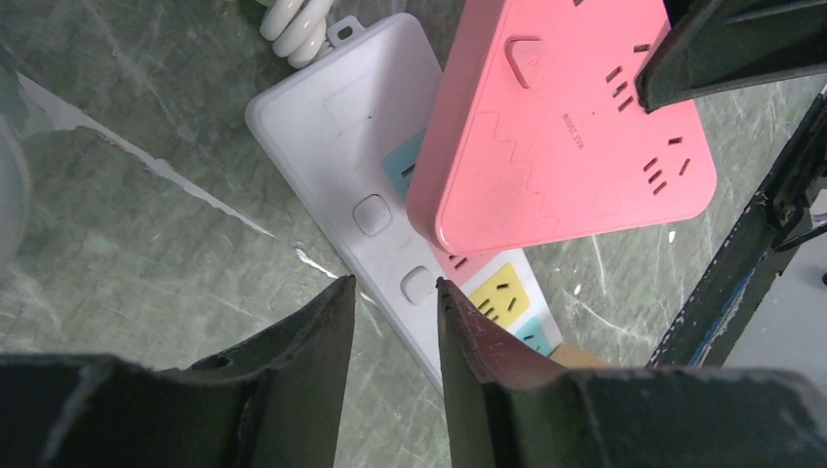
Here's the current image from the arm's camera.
Input: Starting above the pink power strip near (552, 165), does the gripper need to move left in the image to reach the white strip near (67, 117)?
Output: yes
Input: If you counted objects on each side of the photo's vertical midline, which side's count, left or right, would include the white strip near (67, 117)?
Output: left
